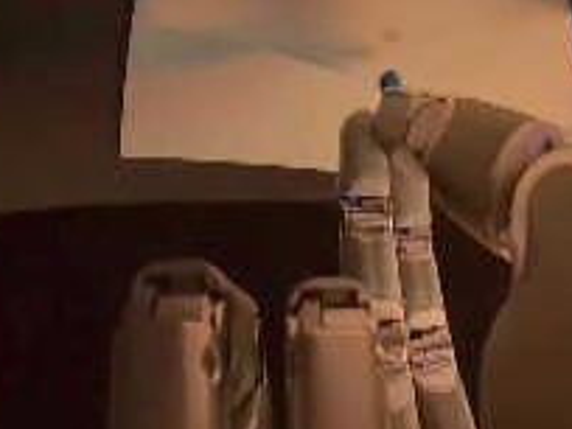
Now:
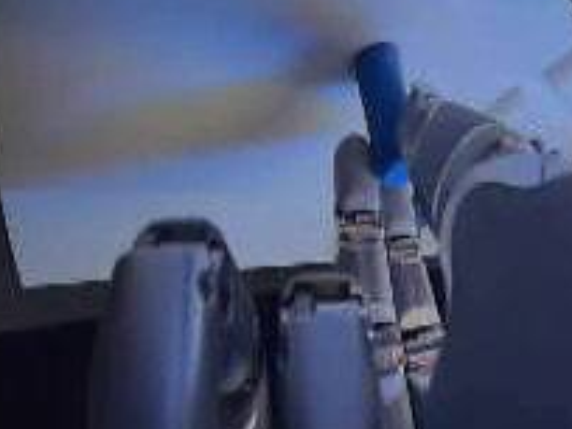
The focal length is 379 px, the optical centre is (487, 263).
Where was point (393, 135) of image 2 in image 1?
out of view
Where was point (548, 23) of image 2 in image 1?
out of view
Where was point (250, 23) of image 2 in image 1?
out of view
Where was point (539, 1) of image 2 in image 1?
out of view
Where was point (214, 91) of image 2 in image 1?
out of view
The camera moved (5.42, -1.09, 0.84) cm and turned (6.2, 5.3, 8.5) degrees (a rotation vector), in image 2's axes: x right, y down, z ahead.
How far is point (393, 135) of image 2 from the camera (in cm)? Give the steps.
Same point in image 1: out of view, so can't triangulate
Depth ~ 11.3 cm
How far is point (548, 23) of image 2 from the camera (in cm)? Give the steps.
Same point in image 1: out of view, so can't triangulate
Depth ~ 16.0 cm
